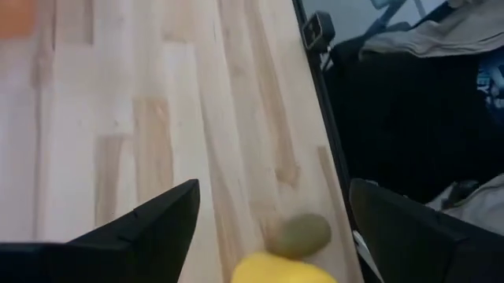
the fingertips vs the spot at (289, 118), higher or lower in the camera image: lower
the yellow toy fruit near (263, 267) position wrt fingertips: 1 mm left, 142 mm down, 95 mm forward
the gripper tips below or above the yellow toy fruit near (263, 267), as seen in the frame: above
